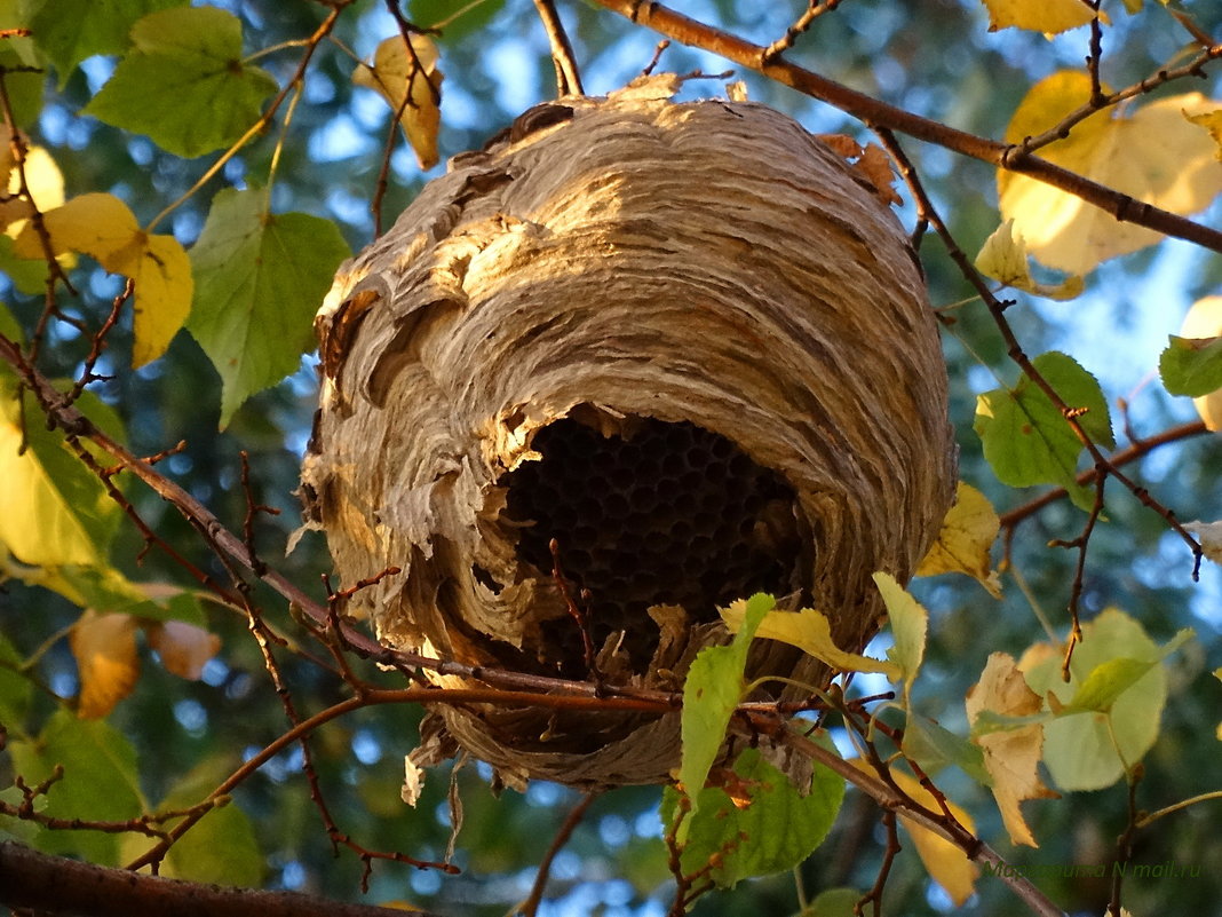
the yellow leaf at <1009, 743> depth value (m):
0.460
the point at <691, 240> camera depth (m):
0.533
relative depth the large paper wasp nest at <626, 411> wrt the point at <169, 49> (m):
-0.092
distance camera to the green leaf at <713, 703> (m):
0.398
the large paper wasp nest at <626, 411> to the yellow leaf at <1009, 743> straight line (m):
0.130
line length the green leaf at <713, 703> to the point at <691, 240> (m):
0.173
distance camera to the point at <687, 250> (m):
0.529
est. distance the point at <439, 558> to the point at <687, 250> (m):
0.106
